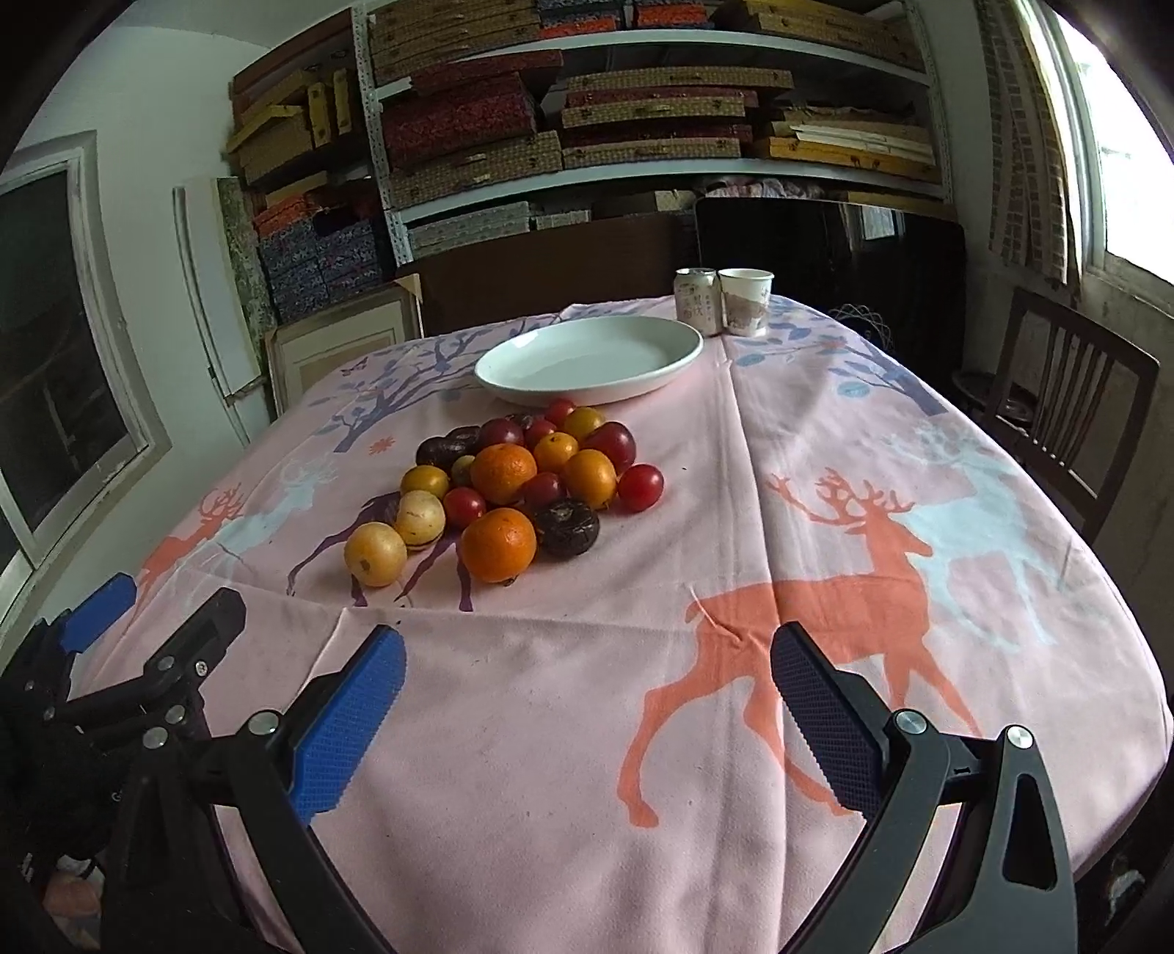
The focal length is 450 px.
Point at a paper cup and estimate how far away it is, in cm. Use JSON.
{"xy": [743, 286], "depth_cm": 50.6}
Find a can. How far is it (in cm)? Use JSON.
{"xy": [695, 286], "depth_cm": 53.0}
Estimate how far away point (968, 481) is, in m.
0.25
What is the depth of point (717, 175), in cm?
110.3
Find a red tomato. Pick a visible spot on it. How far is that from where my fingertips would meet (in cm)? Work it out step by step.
Where the fingertips would meet: at (593, 625), depth ≈ 12.9 cm
Red tomato: at (642, 485), depth ≈ 29.2 cm
Forward = object depth − fingertip depth = 29.2 − 12.9 = 16.3 cm
Right of the fingertips ≈ 3.3 cm
Down from the fingertips ≈ -4.6 cm
Total distance = √(forward² + right² + down²) = √(16.3² + 3.3² + (-4.6)²) = 17.3 cm
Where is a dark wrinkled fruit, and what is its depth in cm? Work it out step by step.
Location: (569, 525)
Edge pixels: (537, 536), (599, 520)
Apparent span = √((599 − 537)² + (536 − 520)²) = 64 px
Real span ≈ 3.8 cm
Depth = focal length × real span / apparent span = 450 × 3.8 / 64 = 26.7 cm
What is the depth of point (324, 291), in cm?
131.5
